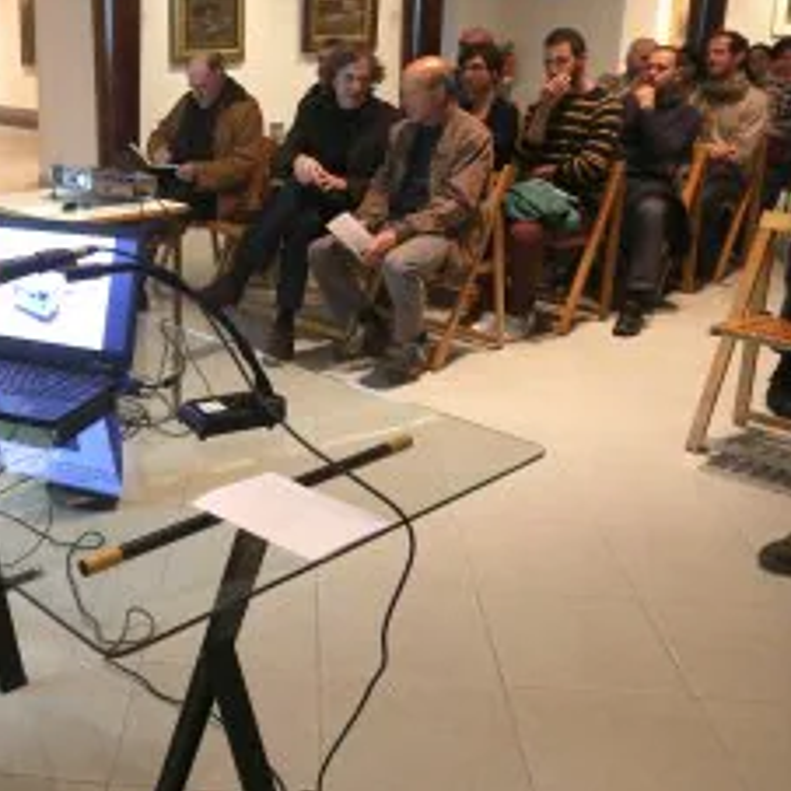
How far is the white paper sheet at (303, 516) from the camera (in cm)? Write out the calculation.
Edge pixels: (192, 503), (388, 525)
Physical size ≈ 27.9 cm
Size in the image = sqrt((388 - 192)^2 + (525 - 503)^2) = 197 px
Focal length ≈ 1140 px
Distance = focal length * physical size / size in the image = 1140 * 27.9 / 197 = 161.5 cm
